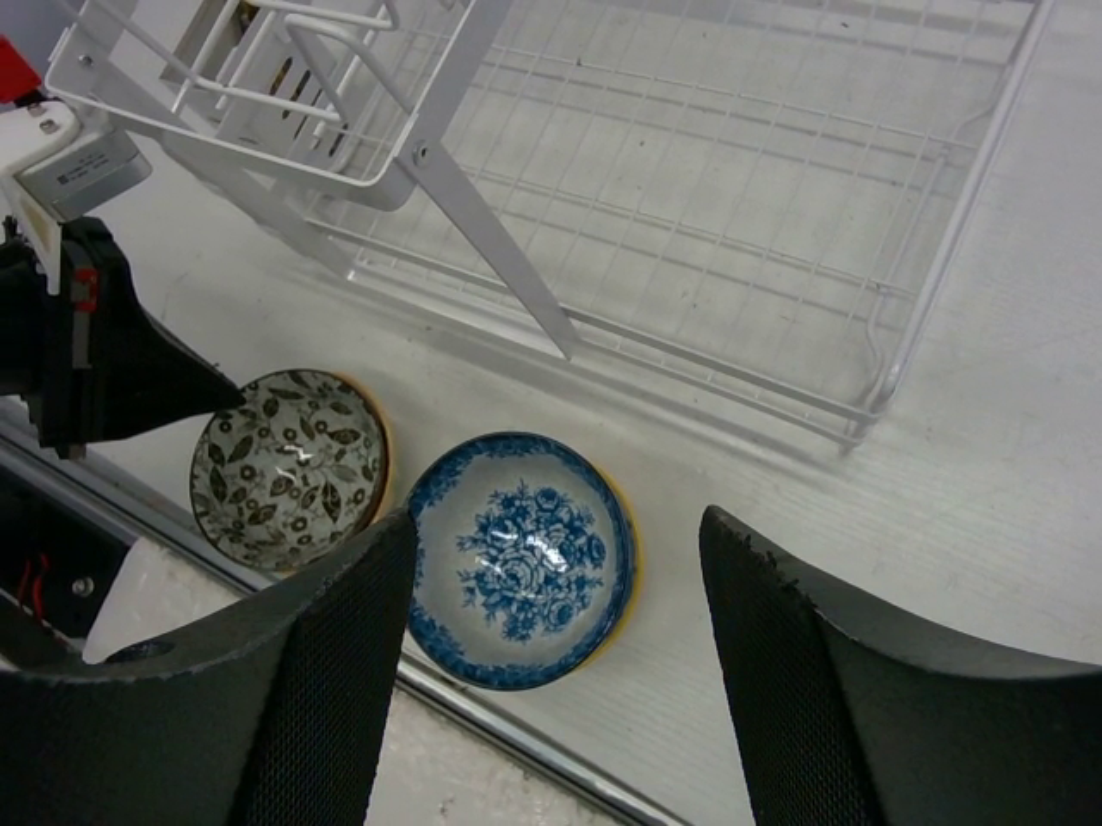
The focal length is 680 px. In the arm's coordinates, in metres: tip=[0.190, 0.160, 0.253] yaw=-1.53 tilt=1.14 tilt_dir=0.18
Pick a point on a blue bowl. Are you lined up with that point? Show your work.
Blue bowl: pixel (526, 537)
Spot straight below the gripper: (686, 558)
Gap right in the picture ~ -0.081 m
Gap up in the picture ~ 0.009 m
Picture right, in the arm's axes = (cos(yaw), sin(yaw)) = (cos(-1.53), sin(-1.53)) = (0.041, -0.999)
Picture up, in the arm's axes = (-sin(yaw), cos(yaw)) = (0.999, 0.041)
Move = gap right * picture right + gap up * picture up = -0.081 * (0.041, -0.999) + 0.009 * (0.999, 0.041) = (0.006, 0.081) m
Goal = tip + move = (0.190, 0.160) + (0.006, 0.081) = (0.196, 0.241) m
Length of the move = sqrt(0.006**2 + 0.081**2) = 0.081 m
Lined up (within 0.02 m)? 0.081 >= 0.02, so no
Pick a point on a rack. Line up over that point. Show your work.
Rack: pixel (717, 193)
Spot straight below the gripper: (686, 558)
Gap right in the picture ~ 0.028 m
Gap up in the picture ~ 0.224 m
Picture right, in the arm's axes = (cos(yaw), sin(yaw)) = (cos(-1.53), sin(-1.53)) = (0.041, -0.999)
Picture up, in the arm's axes = (-sin(yaw), cos(yaw)) = (0.999, 0.041)
Move = gap right * picture right + gap up * picture up = 0.028 * (0.041, -0.999) + 0.224 * (0.999, 0.041) = (0.225, -0.019) m
Goal = tip + move = (0.190, 0.160) + (0.225, -0.019) = (0.415, 0.141) m
Length of the move = sqrt(0.225**2 + (-0.019)**2) = 0.226 m
Already lined up (within 0.02 m)? 0.226 >= 0.02, so no
